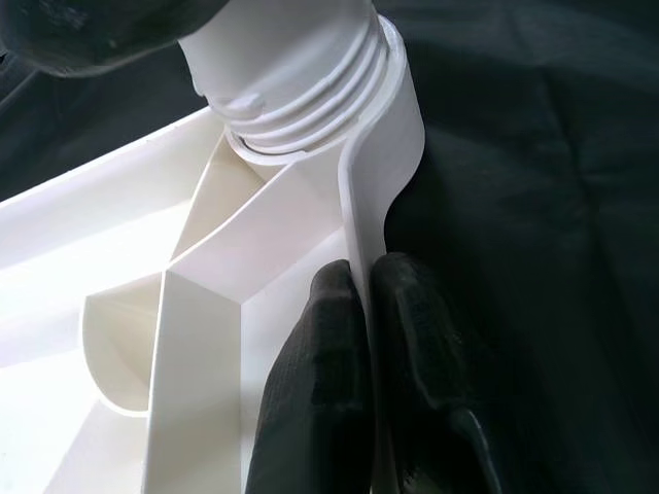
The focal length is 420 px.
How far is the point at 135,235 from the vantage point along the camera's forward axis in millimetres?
192

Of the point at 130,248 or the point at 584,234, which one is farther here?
the point at 130,248

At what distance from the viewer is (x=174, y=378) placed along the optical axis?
115mm

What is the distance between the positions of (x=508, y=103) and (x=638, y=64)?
0.111ft

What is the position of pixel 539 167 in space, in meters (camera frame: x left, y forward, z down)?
(-0.057, 0.115, -0.022)

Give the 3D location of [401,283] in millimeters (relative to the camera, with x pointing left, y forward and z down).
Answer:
(-12, 73, 7)

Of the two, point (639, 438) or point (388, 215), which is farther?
point (388, 215)

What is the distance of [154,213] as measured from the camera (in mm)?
186

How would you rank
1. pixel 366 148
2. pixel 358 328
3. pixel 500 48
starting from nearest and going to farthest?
pixel 358 328
pixel 366 148
pixel 500 48

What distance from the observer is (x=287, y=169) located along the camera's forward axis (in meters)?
0.114

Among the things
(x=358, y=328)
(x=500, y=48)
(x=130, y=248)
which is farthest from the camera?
(x=130, y=248)

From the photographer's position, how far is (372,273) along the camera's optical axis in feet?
0.269

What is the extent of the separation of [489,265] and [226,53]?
0.264 ft

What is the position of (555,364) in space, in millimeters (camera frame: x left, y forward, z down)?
(-50, 93, 27)

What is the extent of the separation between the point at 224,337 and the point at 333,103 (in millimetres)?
82

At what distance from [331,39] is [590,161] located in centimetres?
7.4

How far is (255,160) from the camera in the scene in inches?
4.55

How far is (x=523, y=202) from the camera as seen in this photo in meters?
0.113

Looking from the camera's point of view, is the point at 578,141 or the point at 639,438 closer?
the point at 639,438

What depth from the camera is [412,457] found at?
63mm

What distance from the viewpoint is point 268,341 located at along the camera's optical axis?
131mm

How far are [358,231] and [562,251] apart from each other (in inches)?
2.10

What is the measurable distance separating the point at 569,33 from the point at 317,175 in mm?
89
